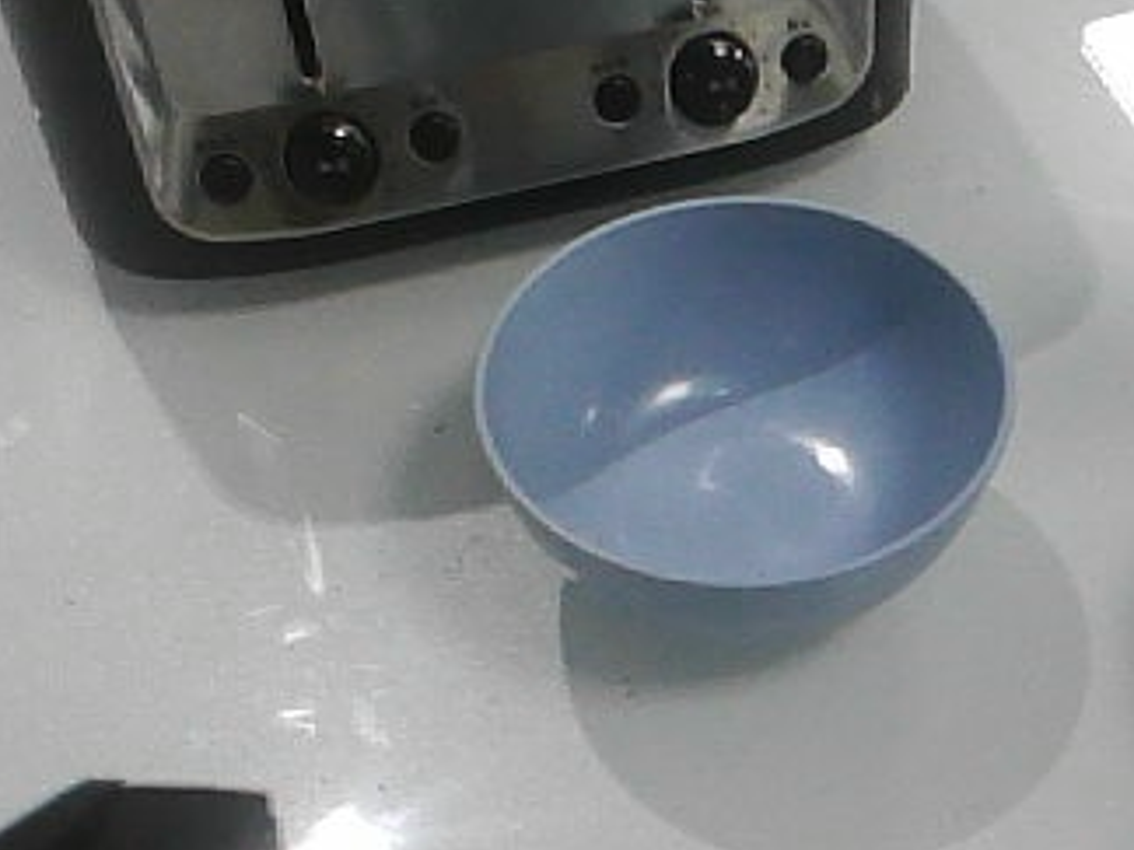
The blue bowl: how wide?
The span of the blue bowl from edge to edge is 0.131 m.
Please report the distance between the lens and the blue bowl.
Looking through the camera, the blue bowl is about 0.491 m away.
